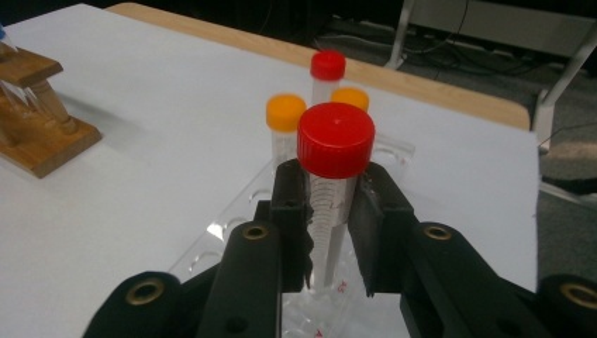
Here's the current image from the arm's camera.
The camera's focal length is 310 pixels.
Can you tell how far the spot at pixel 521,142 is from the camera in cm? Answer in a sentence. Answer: It's about 32.0 cm away.
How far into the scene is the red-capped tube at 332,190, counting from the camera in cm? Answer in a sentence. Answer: The camera is 7.6 cm from the red-capped tube at 332,190.
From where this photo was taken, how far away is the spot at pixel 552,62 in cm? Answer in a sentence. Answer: That's 167.7 cm.
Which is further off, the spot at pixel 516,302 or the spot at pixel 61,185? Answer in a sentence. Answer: That would be the spot at pixel 61,185.
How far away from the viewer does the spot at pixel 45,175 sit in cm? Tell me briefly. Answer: Around 28.1 cm.
